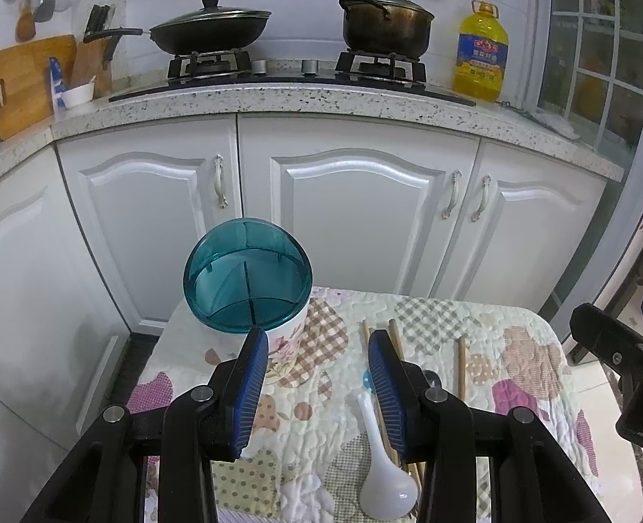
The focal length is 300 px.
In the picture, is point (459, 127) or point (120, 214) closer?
point (459, 127)

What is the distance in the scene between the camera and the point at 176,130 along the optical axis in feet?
1.515

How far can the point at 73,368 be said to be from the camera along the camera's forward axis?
1.772 ft

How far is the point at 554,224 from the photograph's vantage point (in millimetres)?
589

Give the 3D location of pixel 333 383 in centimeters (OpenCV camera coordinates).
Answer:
(1.4, 13.7, 32.1)

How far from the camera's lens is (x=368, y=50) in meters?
0.580

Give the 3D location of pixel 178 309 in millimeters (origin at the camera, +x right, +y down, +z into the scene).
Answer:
(-203, 67, 392)

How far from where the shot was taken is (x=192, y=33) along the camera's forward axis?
1.631 feet

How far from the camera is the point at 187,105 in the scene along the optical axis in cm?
41.7

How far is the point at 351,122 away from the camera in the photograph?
1.537 feet

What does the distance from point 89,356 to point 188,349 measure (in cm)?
56.1

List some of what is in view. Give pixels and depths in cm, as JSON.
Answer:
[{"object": "white spoon", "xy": [382, 471], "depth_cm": 22.9}]

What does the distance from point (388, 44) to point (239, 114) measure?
0.395 meters

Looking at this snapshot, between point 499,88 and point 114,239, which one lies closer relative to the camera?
point 114,239

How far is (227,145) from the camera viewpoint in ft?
1.603

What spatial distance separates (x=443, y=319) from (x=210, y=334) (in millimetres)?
311

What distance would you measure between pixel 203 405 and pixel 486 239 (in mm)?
693

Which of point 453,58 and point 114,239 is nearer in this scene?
point 114,239
